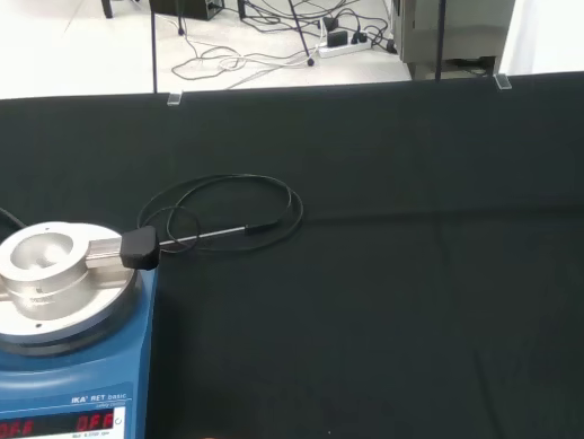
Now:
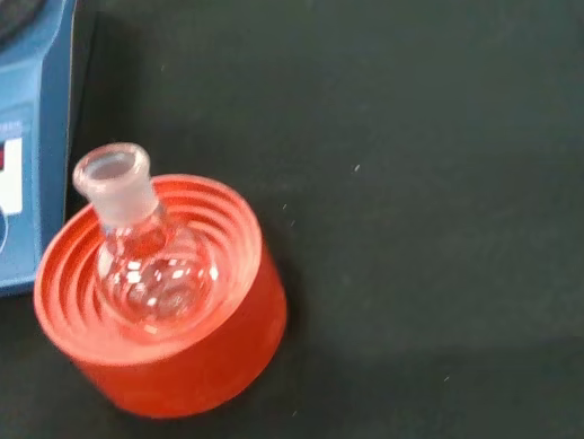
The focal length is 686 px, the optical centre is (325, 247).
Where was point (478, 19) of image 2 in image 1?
[408, 331]
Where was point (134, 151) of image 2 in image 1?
out of view
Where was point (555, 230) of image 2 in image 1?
out of view
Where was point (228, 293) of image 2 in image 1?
out of view
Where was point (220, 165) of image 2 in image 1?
[241, 422]
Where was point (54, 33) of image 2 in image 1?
[144, 330]
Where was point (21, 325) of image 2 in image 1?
out of view
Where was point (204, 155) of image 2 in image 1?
[230, 413]
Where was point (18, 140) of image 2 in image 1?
[123, 407]
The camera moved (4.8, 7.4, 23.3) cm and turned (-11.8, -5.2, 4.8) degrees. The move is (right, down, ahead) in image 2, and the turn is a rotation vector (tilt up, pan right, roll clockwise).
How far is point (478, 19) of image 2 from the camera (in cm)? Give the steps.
In image 1: (408, 331)
Lens distortion: small
With the camera's turn undone = (408, 331) rotated by (11.8, 5.2, -4.8) degrees = (473, 179)
Shift in y = 179 − 19 = 160 px
Pixels from centre = 179 − 247 = -68 px
Depth = (focal length × move down − pixels from centre × move ahead) / shift = (686 × 7.4 − (-68) × 23.3) / 160 = (5076.4 − (-1584.4)) / 160 = 6660.8 / 160 = 41.6 cm
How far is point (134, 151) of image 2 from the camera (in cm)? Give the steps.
In image 1: out of view, so can't triangulate
Depth by eye ≈ 25.2 cm
